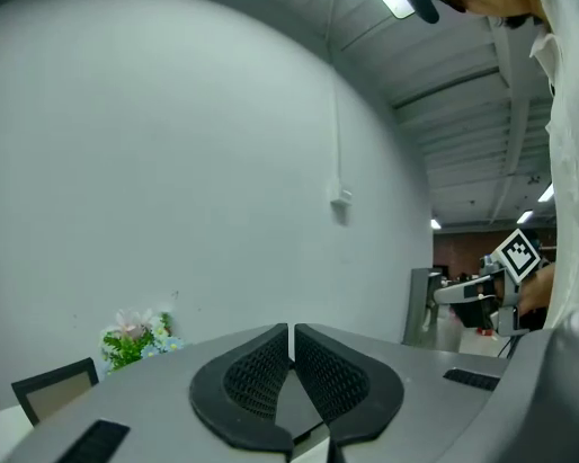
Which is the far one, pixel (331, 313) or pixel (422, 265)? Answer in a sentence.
Of pixel (331, 313) and pixel (422, 265), the one farther from the camera is pixel (422, 265).
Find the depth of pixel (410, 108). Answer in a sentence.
From where the picture was taken, pixel (410, 108) is about 1306 mm away.
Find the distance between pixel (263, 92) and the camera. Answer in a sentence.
The distance from the camera to pixel (263, 92) comes out to 515 mm.
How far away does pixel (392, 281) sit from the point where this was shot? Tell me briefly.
The camera sees pixel (392, 281) at a depth of 969 mm.
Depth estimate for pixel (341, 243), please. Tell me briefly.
Looking through the camera, pixel (341, 243) is about 677 mm away.
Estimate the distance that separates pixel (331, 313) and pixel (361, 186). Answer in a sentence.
Measured in 3D, the distance from pixel (331, 313) to pixel (361, 186) is 607 mm.
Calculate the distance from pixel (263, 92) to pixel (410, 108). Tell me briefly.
The estimated distance from pixel (410, 108) to pixel (263, 92) is 1696 mm.
